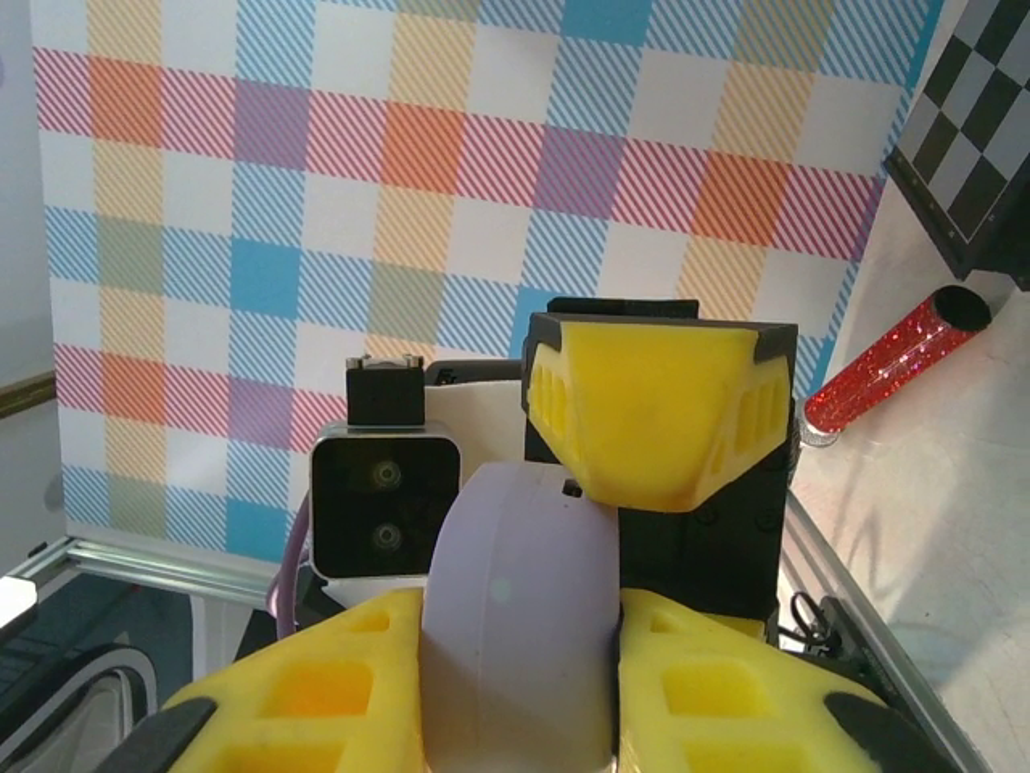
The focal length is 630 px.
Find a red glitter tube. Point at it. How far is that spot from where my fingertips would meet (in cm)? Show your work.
Where the fingertips would meet: at (517, 627), depth: about 9.3 cm
Red glitter tube: at (885, 363), depth: about 48.1 cm
Ahead = object depth - fingertip depth = 48.1 - 9.3 = 38.8 cm
Right of the fingertips: about 28.9 cm
Down from the fingertips: about -5.5 cm
Straight-line distance = sqrt(ahead^2 + right^2 + down^2) = sqrt(38.8^2 + 28.9^2 + (-5.5)^2) = 48.7 cm
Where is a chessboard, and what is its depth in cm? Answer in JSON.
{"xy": [976, 147], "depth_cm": 40.0}
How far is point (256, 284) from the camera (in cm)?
76.4
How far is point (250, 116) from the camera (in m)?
0.708
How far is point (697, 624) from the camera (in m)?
0.078
